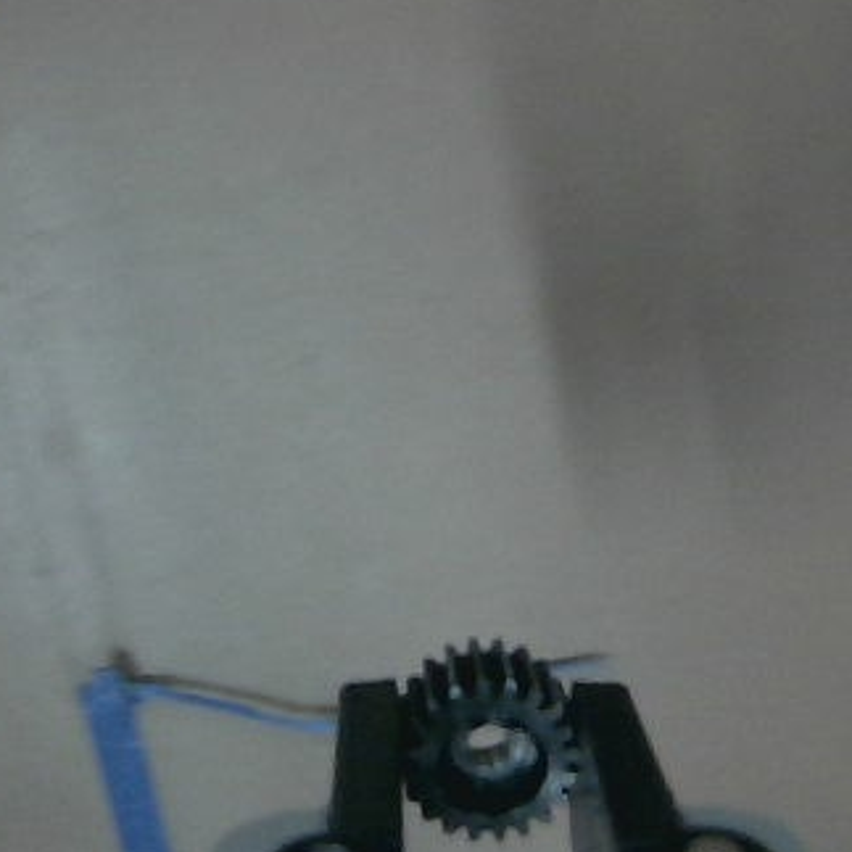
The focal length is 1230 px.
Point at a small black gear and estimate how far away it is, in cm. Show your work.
Position in the image: (489, 747)
Opposite edges: (489, 647), (495, 834)
Size in pixels = √((495 - 489)² + (834 - 647)²) = 187 px
Physical size ≈ 2.1 cm
Distance = focal length × physical size / size in pixels = 1230 × 2.1 / 187 = 13.8 cm
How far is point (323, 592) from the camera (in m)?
0.24
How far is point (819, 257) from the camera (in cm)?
22.2
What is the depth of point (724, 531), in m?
0.23
